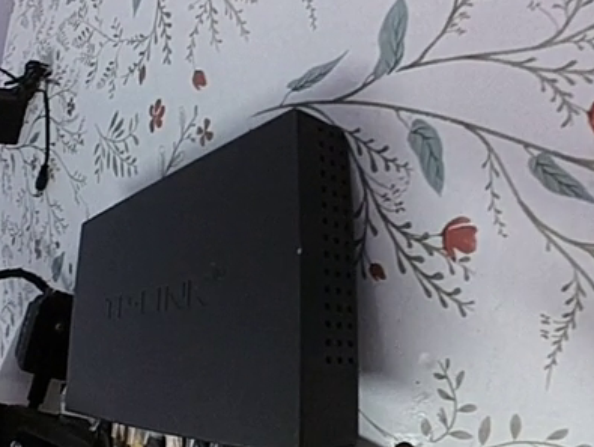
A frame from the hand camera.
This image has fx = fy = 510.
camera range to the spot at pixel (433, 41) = 14.6 cm
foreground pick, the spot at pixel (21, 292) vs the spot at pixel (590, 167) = the spot at pixel (590, 167)
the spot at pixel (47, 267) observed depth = 36.8 cm
